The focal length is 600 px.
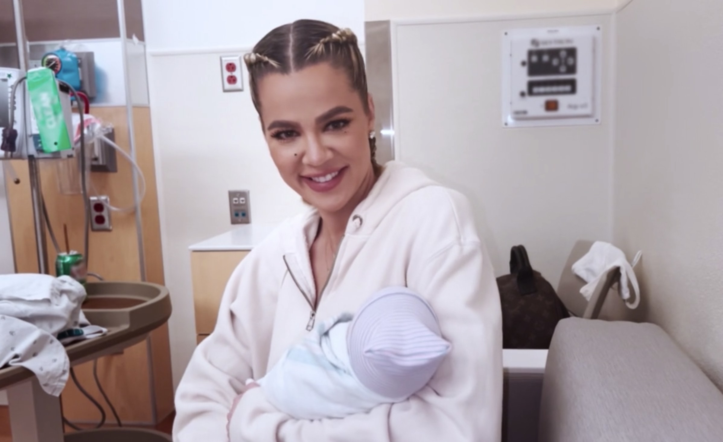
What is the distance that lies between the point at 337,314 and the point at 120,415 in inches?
81.9

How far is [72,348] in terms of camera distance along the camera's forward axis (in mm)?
1464

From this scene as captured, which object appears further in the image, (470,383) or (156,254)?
(156,254)

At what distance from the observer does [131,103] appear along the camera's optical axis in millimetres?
2377

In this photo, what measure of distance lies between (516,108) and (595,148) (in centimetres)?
27

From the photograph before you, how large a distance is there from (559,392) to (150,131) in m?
2.07

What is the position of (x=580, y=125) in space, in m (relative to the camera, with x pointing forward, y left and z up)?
(1.81, -0.67, 0.29)

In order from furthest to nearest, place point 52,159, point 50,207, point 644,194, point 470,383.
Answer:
point 50,207
point 52,159
point 644,194
point 470,383

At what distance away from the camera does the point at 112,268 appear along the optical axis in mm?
2516

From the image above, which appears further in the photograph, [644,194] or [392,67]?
[392,67]

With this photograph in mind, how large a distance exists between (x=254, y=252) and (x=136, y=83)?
1.60 metres

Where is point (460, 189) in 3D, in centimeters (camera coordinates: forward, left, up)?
(189, -31, 10)

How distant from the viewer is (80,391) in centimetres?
257

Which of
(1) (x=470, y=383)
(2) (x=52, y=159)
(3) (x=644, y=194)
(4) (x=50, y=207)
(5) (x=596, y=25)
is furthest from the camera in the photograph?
(4) (x=50, y=207)

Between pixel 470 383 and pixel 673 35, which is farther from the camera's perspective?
pixel 673 35

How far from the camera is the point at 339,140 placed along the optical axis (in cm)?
95

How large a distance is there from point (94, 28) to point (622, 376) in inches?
90.5

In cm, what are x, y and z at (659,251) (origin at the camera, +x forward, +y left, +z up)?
(133, -67, -7)

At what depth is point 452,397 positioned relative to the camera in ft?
2.46

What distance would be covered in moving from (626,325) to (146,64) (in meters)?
2.12

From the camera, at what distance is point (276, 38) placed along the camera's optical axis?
0.94 meters

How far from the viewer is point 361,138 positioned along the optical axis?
970 mm

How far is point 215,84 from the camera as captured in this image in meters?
2.44
